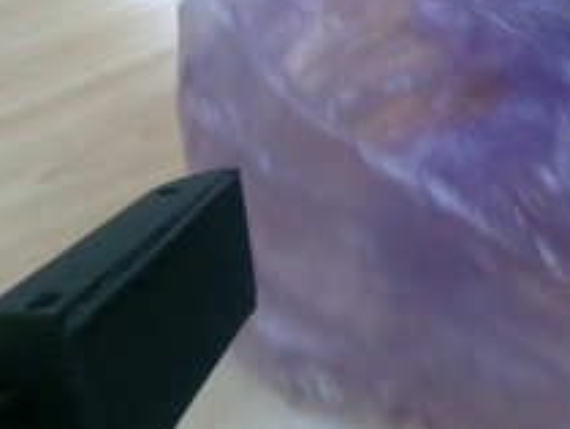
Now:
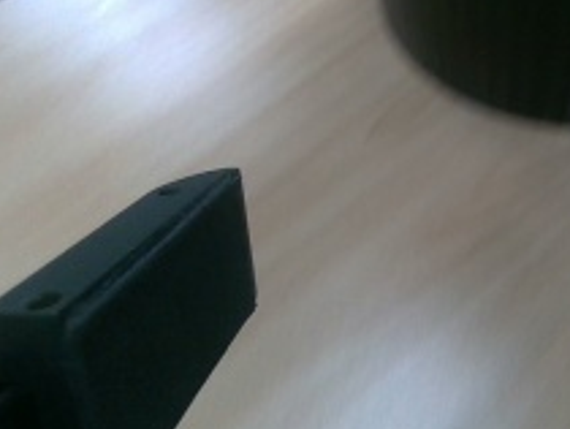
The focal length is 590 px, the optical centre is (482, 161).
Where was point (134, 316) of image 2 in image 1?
on the gripper
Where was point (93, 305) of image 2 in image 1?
on the gripper
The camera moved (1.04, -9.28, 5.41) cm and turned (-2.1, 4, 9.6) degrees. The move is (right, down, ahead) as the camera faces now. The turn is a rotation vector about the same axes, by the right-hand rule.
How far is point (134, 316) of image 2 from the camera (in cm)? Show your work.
Match in image 1: it moves with the camera, so can't triangulate
Depth by eye ≈ 6.2 cm
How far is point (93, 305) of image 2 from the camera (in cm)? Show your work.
Match in image 1: it moves with the camera, so can't triangulate
Depth by eye ≈ 5.7 cm
